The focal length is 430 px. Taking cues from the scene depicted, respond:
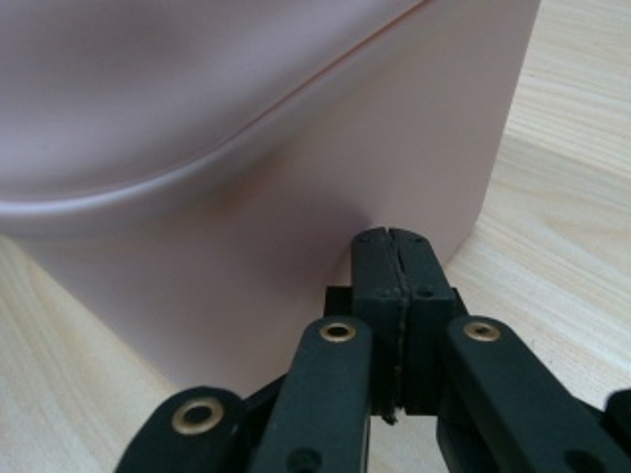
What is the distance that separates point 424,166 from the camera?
114mm

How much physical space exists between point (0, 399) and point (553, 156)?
10.97 inches

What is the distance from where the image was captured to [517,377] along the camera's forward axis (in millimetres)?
59

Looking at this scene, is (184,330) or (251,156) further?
(184,330)

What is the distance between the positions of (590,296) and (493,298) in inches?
1.59

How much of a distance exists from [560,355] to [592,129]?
15.2cm

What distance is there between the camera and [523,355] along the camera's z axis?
0.063 metres

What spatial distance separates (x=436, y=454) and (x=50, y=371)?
151 millimetres

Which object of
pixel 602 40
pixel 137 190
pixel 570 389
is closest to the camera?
pixel 137 190

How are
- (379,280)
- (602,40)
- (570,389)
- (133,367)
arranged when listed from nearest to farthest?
(379,280) → (570,389) → (133,367) → (602,40)

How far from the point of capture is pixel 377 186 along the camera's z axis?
9.5cm

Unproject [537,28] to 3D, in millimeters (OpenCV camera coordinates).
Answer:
(174, -163, 321)

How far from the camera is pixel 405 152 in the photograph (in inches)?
3.81

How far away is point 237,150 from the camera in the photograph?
0.213 feet

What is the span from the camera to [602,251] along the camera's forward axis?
0.185m

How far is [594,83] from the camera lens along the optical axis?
26.8 cm

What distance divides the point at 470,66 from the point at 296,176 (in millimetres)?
56

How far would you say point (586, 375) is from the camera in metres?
0.151

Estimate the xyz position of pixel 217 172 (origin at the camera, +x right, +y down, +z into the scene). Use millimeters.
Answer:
(-14, -10, 65)

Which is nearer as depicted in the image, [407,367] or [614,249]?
[407,367]

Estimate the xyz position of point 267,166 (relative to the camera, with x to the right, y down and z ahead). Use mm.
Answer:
(-8, -11, 71)

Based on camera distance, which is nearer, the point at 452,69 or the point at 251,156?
the point at 251,156

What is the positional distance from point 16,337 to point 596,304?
24.2 centimetres
